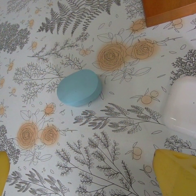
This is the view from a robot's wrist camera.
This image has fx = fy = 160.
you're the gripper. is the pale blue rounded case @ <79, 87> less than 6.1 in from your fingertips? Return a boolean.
True
